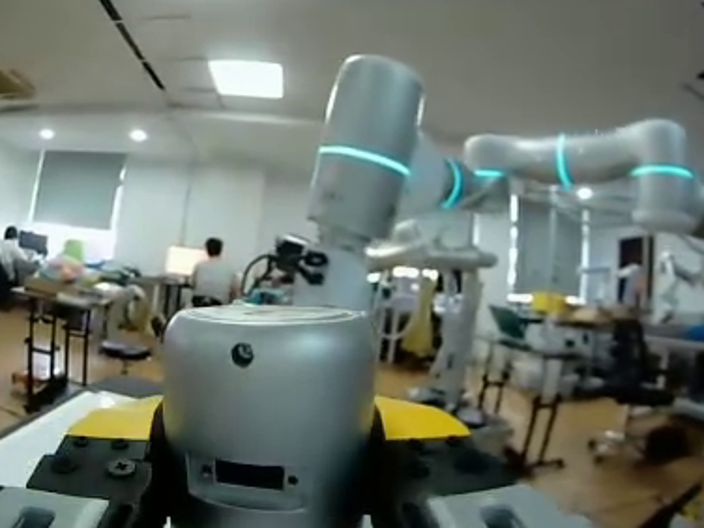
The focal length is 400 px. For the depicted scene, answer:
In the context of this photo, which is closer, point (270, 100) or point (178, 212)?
point (270, 100)

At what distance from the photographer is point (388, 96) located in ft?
1.227

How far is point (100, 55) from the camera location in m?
2.423

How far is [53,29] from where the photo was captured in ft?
6.328

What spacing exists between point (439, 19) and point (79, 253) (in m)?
2.709

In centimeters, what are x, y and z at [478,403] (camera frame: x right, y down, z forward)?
(83.3, 88.8, 235.2)

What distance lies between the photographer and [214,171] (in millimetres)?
4723

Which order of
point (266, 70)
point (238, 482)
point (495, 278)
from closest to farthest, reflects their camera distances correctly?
point (238, 482), point (266, 70), point (495, 278)

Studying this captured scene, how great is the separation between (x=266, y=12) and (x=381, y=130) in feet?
7.815

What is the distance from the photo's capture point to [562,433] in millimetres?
2499

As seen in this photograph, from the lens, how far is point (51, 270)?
1.740 meters

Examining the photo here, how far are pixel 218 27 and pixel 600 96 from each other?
10.387ft

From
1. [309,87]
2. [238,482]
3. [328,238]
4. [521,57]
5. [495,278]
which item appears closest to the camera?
[238,482]

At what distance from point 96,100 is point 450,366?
13.415 ft

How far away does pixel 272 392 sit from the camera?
2.87 inches

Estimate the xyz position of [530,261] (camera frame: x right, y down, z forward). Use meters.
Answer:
(2.415, 0.003, 4.958)

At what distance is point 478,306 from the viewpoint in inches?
91.55

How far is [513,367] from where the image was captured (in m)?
3.775

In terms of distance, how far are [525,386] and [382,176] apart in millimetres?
3908

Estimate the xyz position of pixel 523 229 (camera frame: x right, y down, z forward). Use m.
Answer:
(2.371, -0.424, 5.089)

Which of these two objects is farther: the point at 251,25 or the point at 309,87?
the point at 309,87

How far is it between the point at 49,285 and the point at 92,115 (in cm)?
272.8

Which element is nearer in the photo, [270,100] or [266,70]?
[266,70]
